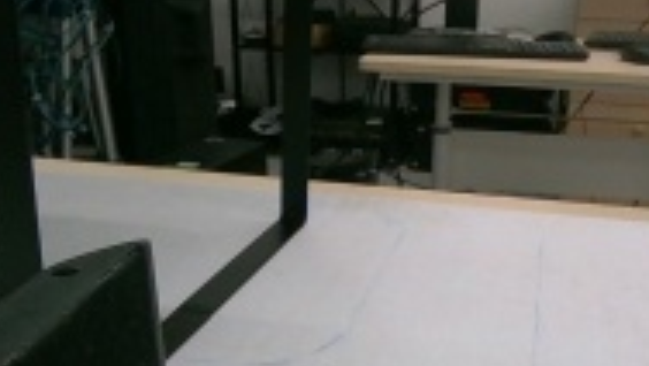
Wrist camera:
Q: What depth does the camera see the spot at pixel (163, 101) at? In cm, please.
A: 223.5 centimetres.
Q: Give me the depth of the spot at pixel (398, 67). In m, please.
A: 1.301 metres.
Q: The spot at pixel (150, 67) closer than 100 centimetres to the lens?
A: No.
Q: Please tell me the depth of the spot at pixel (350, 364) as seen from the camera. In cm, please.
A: 26.1 centimetres.
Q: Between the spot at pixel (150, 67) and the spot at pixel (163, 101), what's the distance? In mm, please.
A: 102 millimetres.
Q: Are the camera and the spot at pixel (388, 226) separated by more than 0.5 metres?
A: No.
